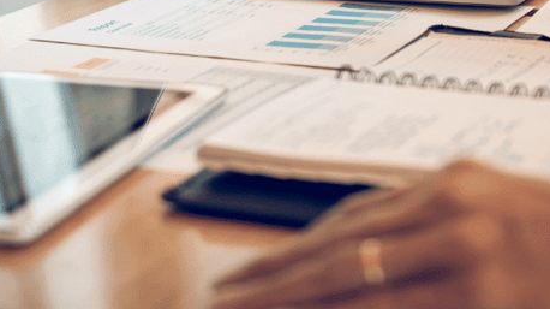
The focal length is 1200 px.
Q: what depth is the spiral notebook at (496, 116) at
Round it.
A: I'd estimate 51 centimetres.
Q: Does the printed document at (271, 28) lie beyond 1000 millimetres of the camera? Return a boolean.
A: false
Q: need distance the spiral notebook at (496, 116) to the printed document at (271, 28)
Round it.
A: Best guess: 21 centimetres.
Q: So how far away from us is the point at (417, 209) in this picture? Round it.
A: Approximately 43 centimetres.
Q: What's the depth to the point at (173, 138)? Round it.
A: Roughly 53 centimetres from the viewpoint.
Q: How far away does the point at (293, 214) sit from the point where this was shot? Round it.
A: Its depth is about 46 centimetres.
